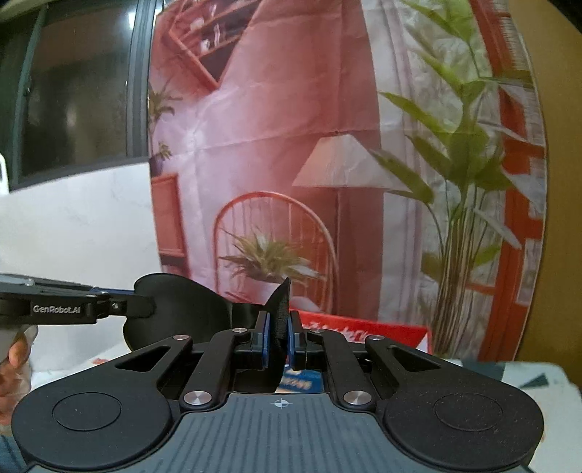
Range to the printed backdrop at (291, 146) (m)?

0.646 m

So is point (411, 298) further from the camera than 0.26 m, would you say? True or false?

true

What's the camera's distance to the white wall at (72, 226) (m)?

0.999 m

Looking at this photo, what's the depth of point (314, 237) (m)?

0.679 m

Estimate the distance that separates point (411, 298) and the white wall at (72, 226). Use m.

1.357 m

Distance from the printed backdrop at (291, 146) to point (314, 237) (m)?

0.239 m

